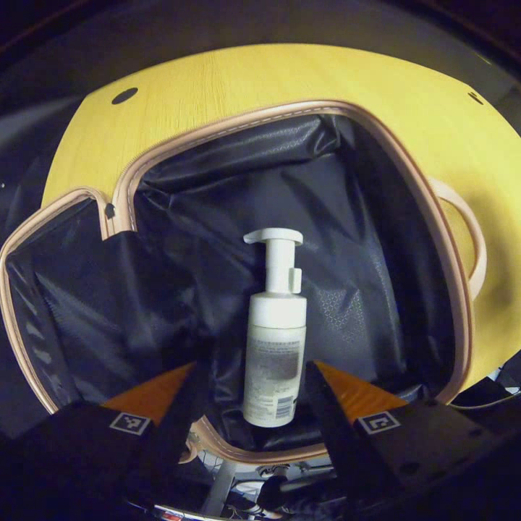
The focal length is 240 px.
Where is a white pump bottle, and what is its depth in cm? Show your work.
Position in the image: (278, 306)
Edge pixels: (248, 327), (306, 327)
Size in the image = 306 − 248 = 58 px
Real size ≈ 4.1 cm
Distance = focal length × real size ÷ size in the image = 240 × 4.1 ÷ 58 = 17.0 cm
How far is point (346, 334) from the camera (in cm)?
18.9
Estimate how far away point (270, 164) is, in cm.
19.3
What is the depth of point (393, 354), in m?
0.18
